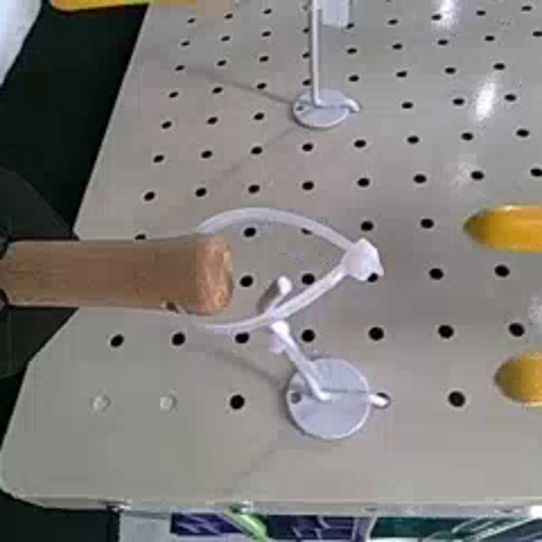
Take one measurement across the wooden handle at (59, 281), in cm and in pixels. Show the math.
Actual size ≈ 1.5 cm
Edge pixels: (59, 242), (59, 306)
Size in pixels = 306 - 242 = 64 px
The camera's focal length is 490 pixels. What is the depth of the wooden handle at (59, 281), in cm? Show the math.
Distance from the camera = focal length × actual size / size in pixels = 490 × 1.5 / 64 = 11.5 cm
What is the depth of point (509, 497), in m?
0.170
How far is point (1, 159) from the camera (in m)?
0.331
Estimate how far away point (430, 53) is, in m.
0.308
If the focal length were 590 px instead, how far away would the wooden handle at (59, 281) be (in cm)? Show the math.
Distance from the camera = focal length × actual size / size in pixels = 590 × 1.5 / 64 = 13.8 cm
